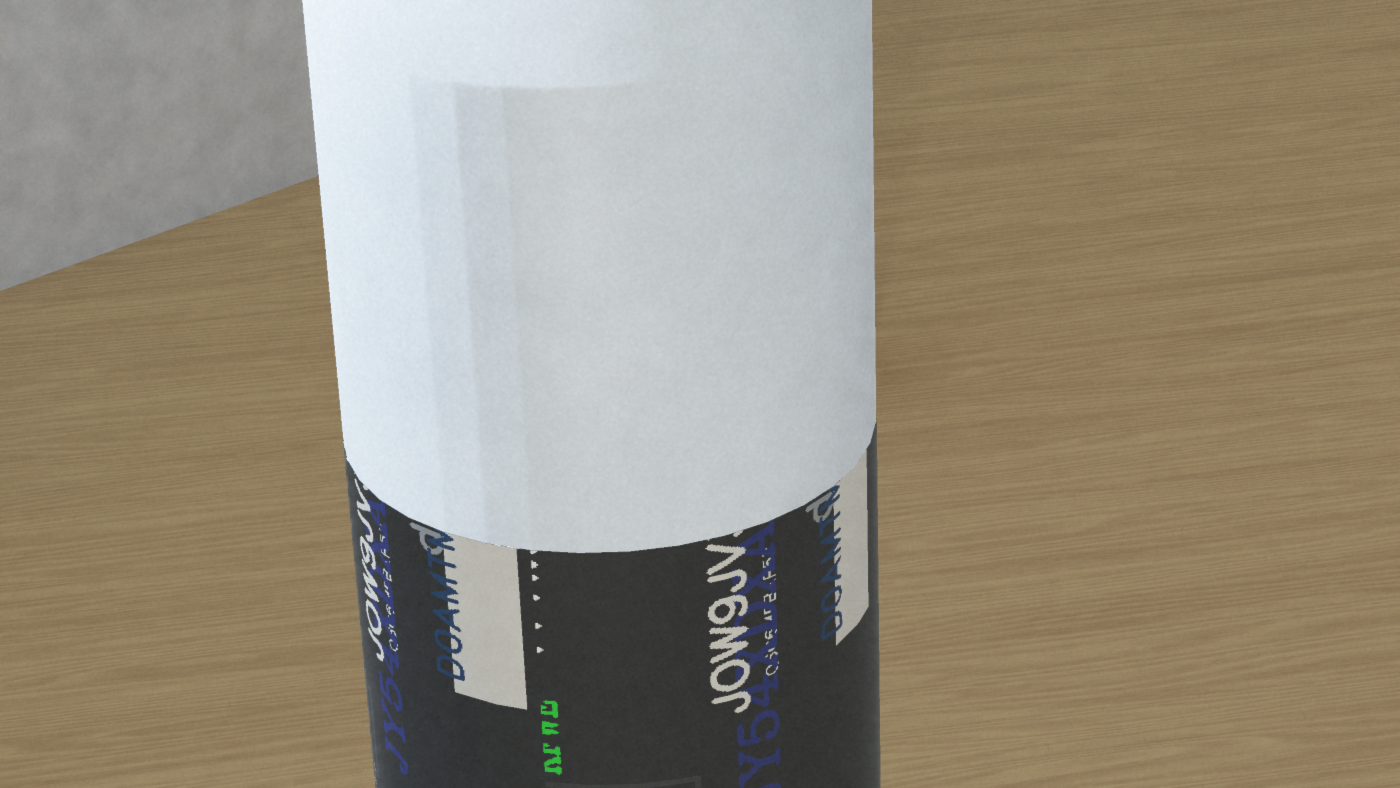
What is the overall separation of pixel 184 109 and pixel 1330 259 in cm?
144.8

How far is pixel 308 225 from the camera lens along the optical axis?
14.400ft

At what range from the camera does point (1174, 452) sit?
3.784 m

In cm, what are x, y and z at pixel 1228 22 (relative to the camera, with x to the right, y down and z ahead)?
(75.6, -53.1, 489.7)

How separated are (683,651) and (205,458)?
11.007 ft

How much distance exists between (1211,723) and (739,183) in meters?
2.864

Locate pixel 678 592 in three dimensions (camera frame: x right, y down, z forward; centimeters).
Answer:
(-0.3, 3.1, 53.2)

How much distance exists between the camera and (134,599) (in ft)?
11.741

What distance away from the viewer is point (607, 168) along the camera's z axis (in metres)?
0.497

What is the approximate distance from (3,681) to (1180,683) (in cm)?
117.6

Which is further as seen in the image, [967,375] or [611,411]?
[967,375]

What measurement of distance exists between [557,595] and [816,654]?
0.156 feet

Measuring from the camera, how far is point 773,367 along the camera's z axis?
523 millimetres

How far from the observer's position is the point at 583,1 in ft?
1.611

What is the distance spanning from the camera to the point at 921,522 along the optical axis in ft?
12.027

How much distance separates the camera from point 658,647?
53.6cm

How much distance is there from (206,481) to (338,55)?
3.329 metres

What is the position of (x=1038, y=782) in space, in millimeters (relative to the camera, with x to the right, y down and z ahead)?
(319, 366, 3227)

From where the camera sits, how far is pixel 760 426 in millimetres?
526

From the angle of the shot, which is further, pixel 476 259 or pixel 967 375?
pixel 967 375
